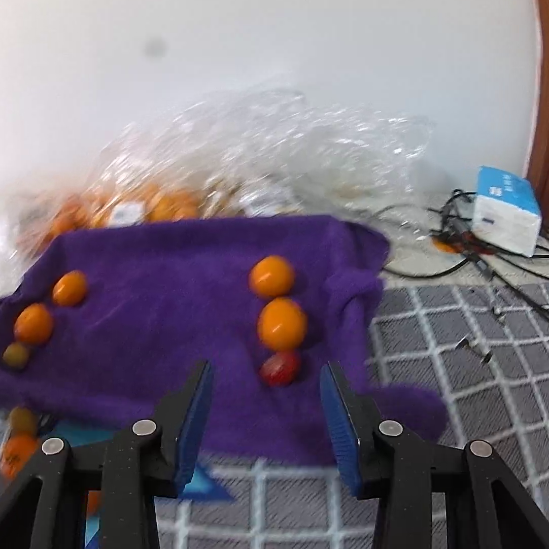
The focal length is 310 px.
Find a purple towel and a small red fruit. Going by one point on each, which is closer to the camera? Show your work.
Purple towel: at (168, 309), depth ≈ 25.9 cm
Small red fruit: at (280, 369), depth ≈ 18.9 cm
Comparison: 18.9 < 25.9
Closer to the camera: small red fruit
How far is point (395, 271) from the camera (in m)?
0.280
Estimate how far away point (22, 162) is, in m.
0.406
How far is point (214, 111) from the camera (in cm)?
35.4
